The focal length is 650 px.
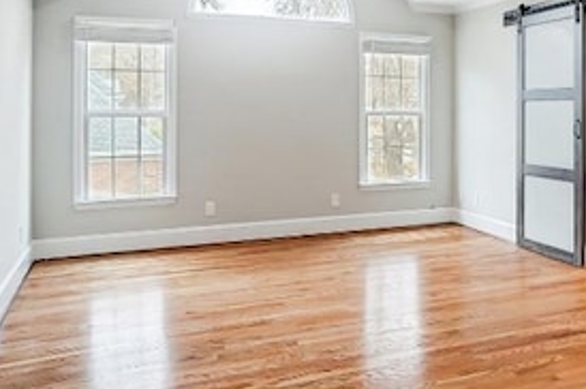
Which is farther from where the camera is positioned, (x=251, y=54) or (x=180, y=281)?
(x=251, y=54)

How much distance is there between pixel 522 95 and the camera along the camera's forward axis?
5.85m

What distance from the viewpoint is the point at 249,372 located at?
11.5 feet

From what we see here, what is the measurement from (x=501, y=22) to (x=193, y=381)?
4.66 m

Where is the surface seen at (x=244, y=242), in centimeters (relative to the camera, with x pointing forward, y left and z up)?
(690, 43, -46)

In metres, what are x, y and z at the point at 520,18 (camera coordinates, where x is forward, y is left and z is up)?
(5.81, -2.16, 1.69)

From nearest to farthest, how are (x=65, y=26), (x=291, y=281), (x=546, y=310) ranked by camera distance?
(x=546, y=310), (x=291, y=281), (x=65, y=26)

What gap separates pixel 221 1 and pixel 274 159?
1.70 meters

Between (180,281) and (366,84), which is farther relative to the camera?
(366,84)

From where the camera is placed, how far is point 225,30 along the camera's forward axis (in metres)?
6.71

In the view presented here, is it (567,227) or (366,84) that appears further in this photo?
(366,84)

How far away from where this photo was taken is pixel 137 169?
6741mm

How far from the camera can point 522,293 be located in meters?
4.54

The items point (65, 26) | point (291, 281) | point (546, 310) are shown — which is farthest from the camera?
point (65, 26)

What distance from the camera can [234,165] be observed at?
691cm

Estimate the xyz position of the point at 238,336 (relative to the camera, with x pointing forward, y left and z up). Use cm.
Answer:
(407, 28, -82)

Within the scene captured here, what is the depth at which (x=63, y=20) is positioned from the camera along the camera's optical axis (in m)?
6.40

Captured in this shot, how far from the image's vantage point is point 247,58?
6803 mm

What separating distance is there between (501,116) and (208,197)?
3081 mm

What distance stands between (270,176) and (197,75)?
1.25 meters

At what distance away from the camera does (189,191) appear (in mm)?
6823

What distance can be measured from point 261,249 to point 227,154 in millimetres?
1042

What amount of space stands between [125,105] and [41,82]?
70cm
